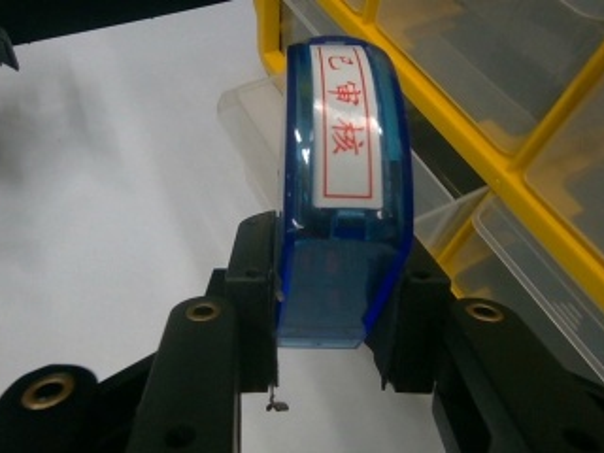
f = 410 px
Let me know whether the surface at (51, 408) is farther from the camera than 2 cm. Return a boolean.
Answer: true
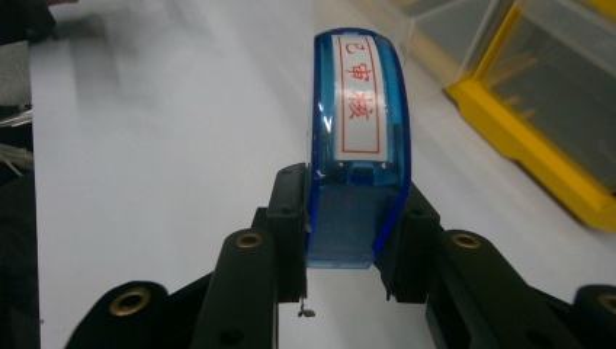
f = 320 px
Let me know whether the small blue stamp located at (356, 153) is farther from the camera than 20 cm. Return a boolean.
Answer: false
